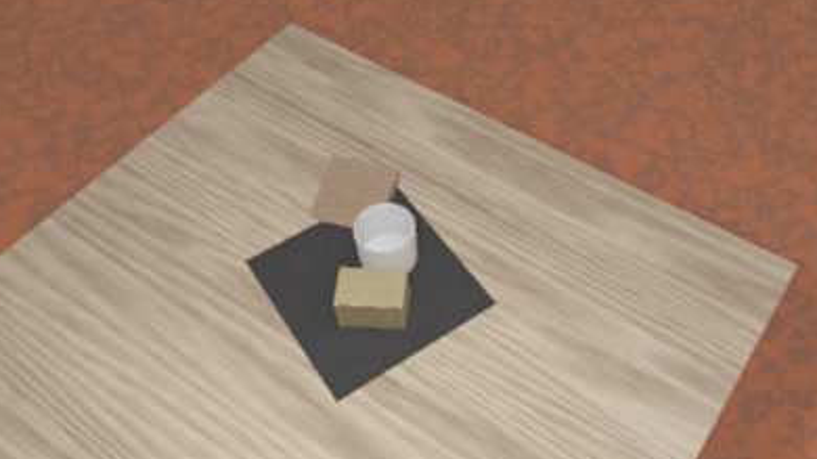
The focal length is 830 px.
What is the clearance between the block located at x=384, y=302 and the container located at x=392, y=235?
roughly 0.018 m
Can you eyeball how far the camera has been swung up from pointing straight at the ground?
roughly 37 degrees
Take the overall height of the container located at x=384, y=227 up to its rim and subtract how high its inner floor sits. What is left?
roughly 0.067 m
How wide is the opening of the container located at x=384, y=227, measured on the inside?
roughly 0.081 m
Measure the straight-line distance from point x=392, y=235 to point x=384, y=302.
roughly 0.156 m
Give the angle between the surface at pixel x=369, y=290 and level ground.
roughly 0 degrees
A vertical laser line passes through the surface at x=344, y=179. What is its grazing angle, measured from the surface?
roughly 74 degrees
